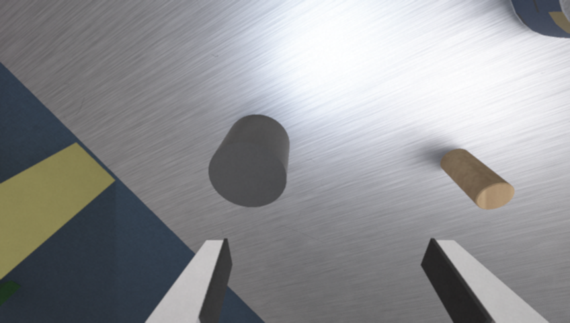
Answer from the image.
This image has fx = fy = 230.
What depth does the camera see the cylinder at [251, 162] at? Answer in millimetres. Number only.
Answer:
131
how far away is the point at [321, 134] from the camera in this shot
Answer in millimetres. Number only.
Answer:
167
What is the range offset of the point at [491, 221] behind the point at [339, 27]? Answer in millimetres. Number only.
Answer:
68
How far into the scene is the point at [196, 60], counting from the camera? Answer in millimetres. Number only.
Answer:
146
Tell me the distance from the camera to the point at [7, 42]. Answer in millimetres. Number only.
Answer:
146
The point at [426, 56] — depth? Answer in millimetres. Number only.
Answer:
137
